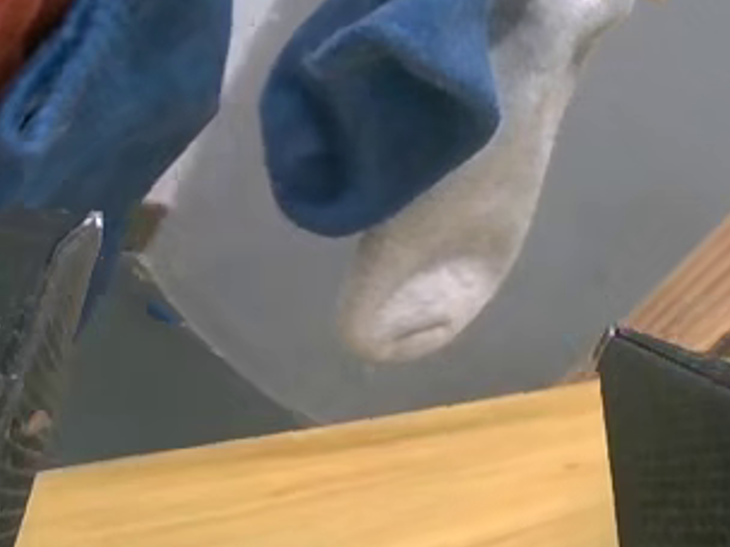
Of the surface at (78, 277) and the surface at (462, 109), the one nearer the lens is the surface at (78, 277).
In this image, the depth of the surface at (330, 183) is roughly 294 mm.
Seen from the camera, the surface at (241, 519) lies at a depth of 370 mm.
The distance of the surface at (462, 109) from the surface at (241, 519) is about 196 mm.
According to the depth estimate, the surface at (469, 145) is 269 mm from the camera.
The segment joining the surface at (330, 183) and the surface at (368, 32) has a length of 68 mm.
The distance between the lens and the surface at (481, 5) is 245 mm.
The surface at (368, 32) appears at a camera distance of 236 mm.
